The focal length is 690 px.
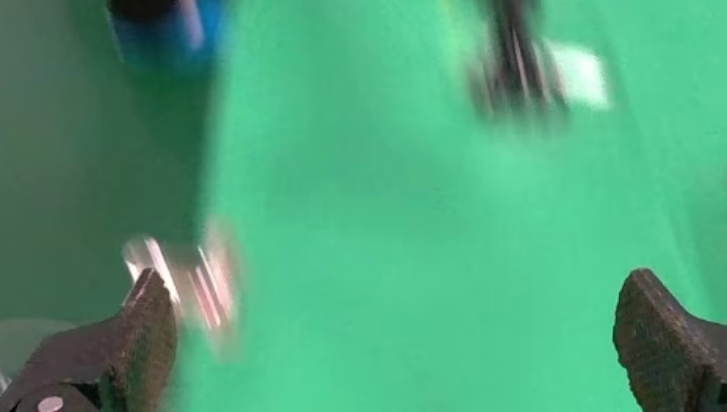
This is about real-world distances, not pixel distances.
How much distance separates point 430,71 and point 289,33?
114mm

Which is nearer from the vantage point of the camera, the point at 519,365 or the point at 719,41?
the point at 519,365

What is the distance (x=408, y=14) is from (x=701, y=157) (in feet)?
0.821

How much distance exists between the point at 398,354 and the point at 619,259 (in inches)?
6.60

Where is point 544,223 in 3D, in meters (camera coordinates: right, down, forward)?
(0.123, 0.012, 0.468)

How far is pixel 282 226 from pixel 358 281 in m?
0.062

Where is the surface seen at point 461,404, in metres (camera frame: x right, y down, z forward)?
(0.057, 0.116, 0.394)

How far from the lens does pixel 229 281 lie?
423mm

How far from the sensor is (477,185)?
47.9 cm

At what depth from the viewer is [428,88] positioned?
1.714 ft

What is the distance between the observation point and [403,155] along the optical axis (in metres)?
0.487

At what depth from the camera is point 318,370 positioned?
1.305 feet

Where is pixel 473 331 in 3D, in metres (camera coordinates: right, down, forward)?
(0.068, 0.078, 0.421)

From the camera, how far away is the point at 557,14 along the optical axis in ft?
1.908

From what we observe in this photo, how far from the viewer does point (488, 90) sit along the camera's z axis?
20.77 inches

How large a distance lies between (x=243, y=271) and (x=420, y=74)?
0.211 meters

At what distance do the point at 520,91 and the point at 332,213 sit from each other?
0.604 ft

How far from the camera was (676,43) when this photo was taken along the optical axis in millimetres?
579

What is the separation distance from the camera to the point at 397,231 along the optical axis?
1.489 feet

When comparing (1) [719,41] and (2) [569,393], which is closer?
(2) [569,393]
